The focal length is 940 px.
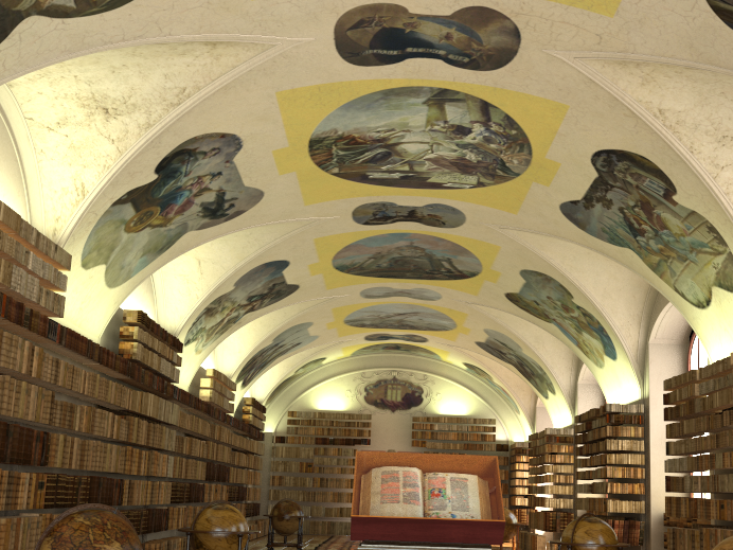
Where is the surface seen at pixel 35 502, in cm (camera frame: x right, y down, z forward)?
(-439, 303, 1257)

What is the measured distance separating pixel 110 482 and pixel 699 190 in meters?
10.6

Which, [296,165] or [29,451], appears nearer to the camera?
[29,451]

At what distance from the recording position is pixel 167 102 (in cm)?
1304

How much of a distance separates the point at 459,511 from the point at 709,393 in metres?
8.64

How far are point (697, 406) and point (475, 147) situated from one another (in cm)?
563

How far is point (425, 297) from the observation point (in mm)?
27999

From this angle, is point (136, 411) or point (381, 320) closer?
point (136, 411)

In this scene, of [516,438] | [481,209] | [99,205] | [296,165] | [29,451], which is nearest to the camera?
[29,451]

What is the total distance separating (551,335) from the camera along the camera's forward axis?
28.2m

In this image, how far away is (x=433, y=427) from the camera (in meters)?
37.6

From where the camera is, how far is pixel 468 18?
11837 millimetres

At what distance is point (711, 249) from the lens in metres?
14.7

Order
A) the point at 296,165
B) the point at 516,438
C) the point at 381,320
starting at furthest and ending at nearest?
the point at 516,438
the point at 381,320
the point at 296,165

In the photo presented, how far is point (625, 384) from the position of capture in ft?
73.4

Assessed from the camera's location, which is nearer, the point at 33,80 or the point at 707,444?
the point at 33,80

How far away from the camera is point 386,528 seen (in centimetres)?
752

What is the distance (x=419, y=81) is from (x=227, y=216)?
5573mm

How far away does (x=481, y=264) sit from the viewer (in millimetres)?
23013

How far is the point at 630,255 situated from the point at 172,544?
1069 cm

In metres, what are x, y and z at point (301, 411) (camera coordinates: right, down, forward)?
(-2.62, 5.52, 37.85)

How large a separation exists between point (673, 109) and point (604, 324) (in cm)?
966

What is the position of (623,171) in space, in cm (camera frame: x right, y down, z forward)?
(405, -164, 1471)
